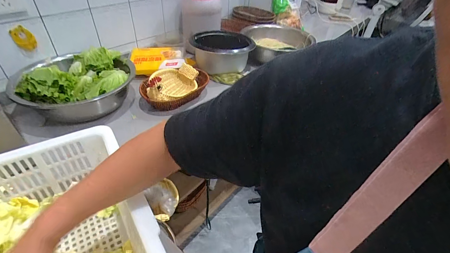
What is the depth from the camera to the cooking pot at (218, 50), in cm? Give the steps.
Edges: (190, 44), (255, 44)
Actual size parallel to the image plane ≈ 26.6 cm
Apparent size = 255 − 190 = 65 px
Focal length ≈ 230 px
Distance from the camera = focal length × actual size / apparent size = 230 × 26.6 / 65 = 94.1 cm
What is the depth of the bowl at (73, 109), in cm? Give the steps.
Edges: (5, 88), (129, 87)
Actual size parallel to the image plane ≈ 38.5 cm
Apparent size = √((129 − 5)² + (88 − 87)²) = 124 px
Distance from the camera = focal length × actual size / apparent size = 230 × 38.5 / 124 = 71.4 cm
